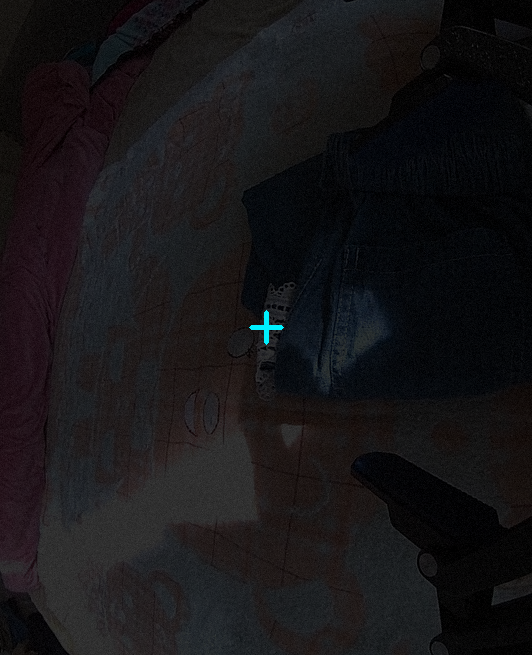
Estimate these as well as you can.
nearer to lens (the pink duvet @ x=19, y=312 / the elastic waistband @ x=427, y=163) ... The elastic waistband.
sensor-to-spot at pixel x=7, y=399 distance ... 64.2 centimetres.
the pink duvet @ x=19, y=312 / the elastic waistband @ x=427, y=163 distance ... 85.3 centimetres.
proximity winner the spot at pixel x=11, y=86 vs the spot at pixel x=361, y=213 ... The spot at pixel x=361, y=213.
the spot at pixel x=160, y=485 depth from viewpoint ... 33.1 centimetres.
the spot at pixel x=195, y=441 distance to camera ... 30.9 centimetres.
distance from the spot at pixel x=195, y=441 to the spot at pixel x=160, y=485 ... 7.9 centimetres.
